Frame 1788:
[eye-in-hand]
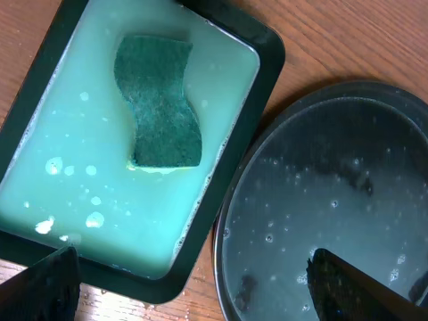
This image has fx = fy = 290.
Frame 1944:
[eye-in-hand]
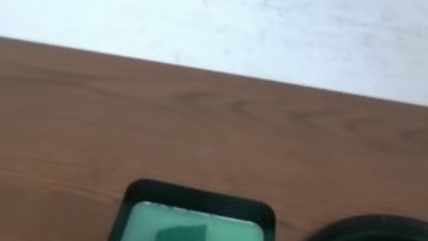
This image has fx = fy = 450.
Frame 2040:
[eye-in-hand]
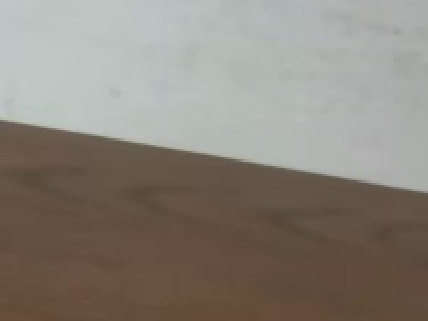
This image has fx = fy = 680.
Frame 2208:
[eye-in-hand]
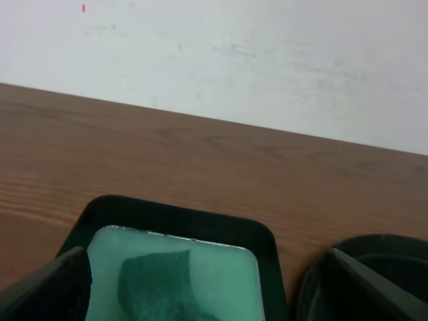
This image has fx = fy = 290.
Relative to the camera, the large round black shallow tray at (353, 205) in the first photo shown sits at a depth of 36.3cm.
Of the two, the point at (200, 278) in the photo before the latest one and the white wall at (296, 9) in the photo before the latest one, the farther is the white wall at (296, 9) in the photo before the latest one.
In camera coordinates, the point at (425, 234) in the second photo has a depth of 59.2cm.
